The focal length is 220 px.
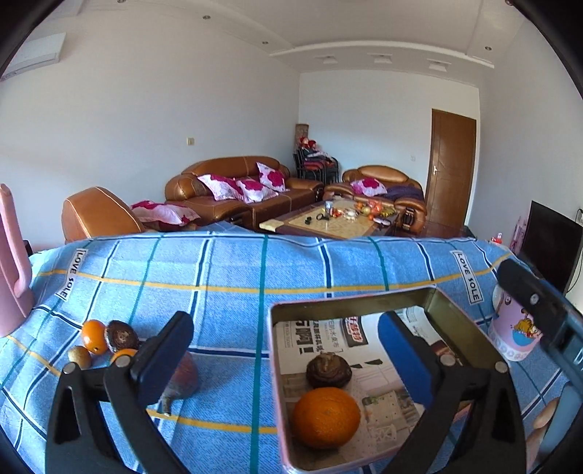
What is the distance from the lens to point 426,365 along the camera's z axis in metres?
0.063

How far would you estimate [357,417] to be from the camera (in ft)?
0.356

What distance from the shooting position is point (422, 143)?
3060mm

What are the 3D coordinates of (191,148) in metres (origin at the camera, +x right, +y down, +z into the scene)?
(-1.113, -1.206, 2.298)

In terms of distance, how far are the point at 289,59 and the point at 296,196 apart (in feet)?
9.146

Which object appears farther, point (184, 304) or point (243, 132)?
point (243, 132)

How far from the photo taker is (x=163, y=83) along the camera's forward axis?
1.646m

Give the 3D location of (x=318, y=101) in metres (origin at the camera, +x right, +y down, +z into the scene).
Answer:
(0.652, -2.904, 3.664)

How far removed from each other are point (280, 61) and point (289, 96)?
30.49 inches

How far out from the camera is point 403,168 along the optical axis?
3.389 meters

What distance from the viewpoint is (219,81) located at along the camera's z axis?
224.0 cm

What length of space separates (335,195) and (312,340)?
308.8cm

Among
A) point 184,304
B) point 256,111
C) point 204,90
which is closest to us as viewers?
point 184,304

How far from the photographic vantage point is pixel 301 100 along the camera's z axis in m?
3.799

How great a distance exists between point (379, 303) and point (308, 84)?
15.732 ft

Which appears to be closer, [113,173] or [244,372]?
[244,372]

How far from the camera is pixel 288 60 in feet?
9.803
